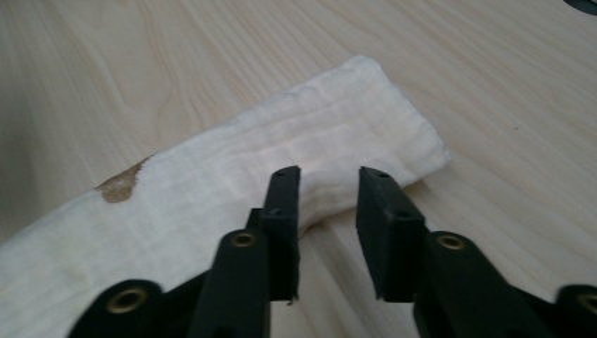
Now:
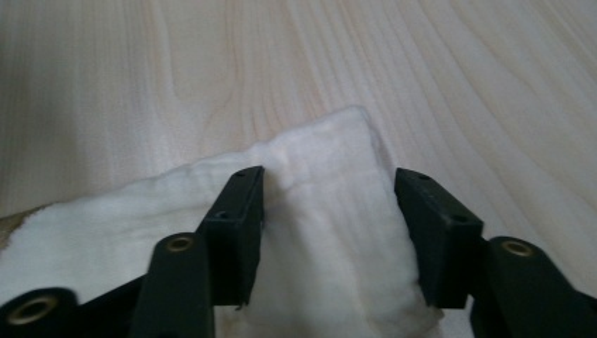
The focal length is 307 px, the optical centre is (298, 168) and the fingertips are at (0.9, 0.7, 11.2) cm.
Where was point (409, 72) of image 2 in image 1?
[297, 46]
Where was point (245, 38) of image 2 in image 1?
[170, 52]
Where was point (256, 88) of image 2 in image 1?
[189, 83]
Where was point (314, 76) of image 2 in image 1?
[231, 65]
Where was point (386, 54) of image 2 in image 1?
[278, 38]
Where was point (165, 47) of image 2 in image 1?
[106, 73]
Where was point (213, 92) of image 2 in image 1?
[156, 94]
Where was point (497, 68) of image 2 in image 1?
[356, 28]
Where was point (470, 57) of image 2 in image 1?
[336, 26]
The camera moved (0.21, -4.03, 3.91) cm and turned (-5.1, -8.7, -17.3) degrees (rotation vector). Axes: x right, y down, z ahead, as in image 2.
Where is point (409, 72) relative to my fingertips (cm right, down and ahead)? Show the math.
Match in image 1: (297, 46)
Lens distortion: small
Corrected for the turn = (297, 46) rotated by (5.1, 8.7, 17.3) degrees = (387, 23)
Parallax in y = 23 - 72 = -49 px
Pixels from centre = 23 - 168 = -145 px
Depth = (focal length * move down - pixels from centre * move ahead) / parallax = (307 * (-4.03) - (-145) * 3.91) / (-49) = (-1237.21 - (-566.95)) / (-49) = -670.26 / (-49) = 13.7 cm
Right of the camera = (x - centre x) * depth / focal length = (409 - 298) * 13.7 / 307 = 5.0 cm
Down from the camera = (y - centre y) * depth / focal length = (72 - 168) * 13.7 / 307 = -4.3 cm
Offset = (right, down, depth) - fingertips = (5.0, -4.3, 13.7) - (0.9, 0.7, 11.2) = (4.1, -5.0, 2.5) cm
If I closed now, would that point be between the fingertips? no
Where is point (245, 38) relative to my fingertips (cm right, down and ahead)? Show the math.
Match in image 1: (170, 52)
Lens distortion: small
Corrected for the turn = (170, 52) rotated by (5.1, 8.7, 17.3) degrees = (261, -1)
Parallax in y = -1 - 38 = -39 px
Pixels from centre = -1 - 168 = -169 px
Depth = (focal length * move down - pixels from centre * move ahead) / parallax = (307 * (-4.03) - (-169) * 3.91) / (-39) = (-1237.21 - (-660.79)) / (-39) = -576.42 / (-39) = 14.8 cm
Right of the camera = (x - centre x) * depth / focal length = (245 - 298) * 14.8 / 307 = -2.6 cm
Down from the camera = (y - centre y) * depth / focal length = (38 - 168) * 14.8 / 307 = -6.3 cm
Offset = (right, down, depth) - fingertips = (-2.6, -6.3, 14.8) - (0.9, 0.7, 11.2) = (-3.5, -7.0, 3.6) cm
If I closed now, would that point be between the fingertips? no
